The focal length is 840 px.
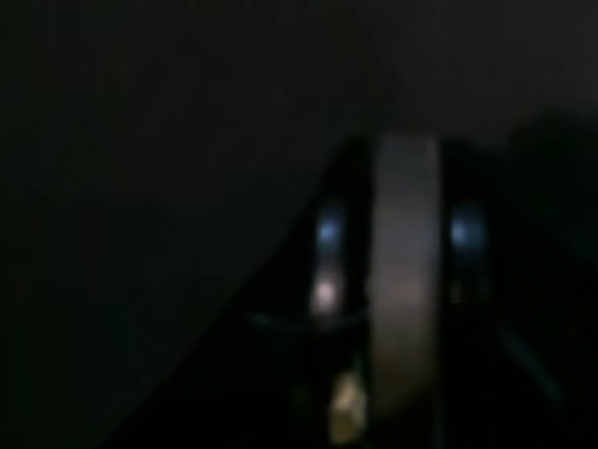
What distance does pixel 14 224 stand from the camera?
165 mm

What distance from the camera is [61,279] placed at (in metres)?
0.165

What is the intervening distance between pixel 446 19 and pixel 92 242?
0.252ft

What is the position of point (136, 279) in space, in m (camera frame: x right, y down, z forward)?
(-0.029, 0.010, 0.160)

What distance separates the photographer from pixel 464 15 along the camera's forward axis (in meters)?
0.127

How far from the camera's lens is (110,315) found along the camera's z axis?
0.164m

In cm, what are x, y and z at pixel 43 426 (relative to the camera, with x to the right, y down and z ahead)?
(-5.1, 4.2, 17.7)

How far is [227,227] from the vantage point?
5.93 inches

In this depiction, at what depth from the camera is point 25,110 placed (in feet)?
0.515

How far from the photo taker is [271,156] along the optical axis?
144mm

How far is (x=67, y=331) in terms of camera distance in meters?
0.168

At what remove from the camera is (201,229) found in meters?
0.152

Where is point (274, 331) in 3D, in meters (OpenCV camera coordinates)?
(-0.002, 0.010, 0.079)
